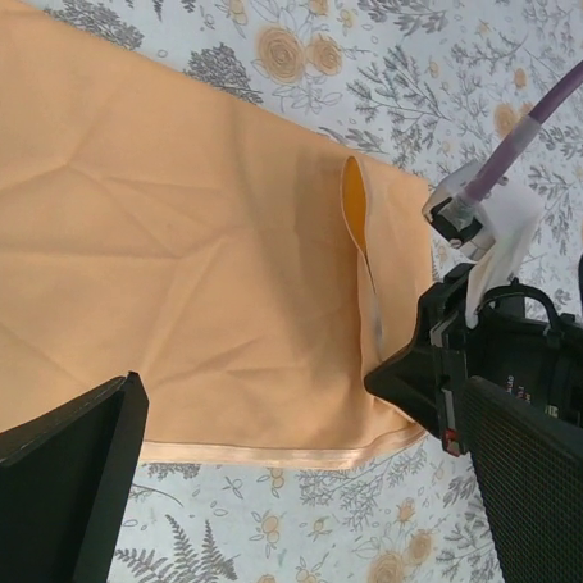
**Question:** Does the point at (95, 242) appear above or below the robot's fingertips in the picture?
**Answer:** above

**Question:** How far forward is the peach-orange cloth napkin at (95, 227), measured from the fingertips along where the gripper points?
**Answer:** approx. 16.2 centimeters

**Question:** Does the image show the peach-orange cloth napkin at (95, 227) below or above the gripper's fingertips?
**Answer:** above

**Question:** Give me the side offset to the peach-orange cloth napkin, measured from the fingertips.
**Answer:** left: 12.2 centimeters

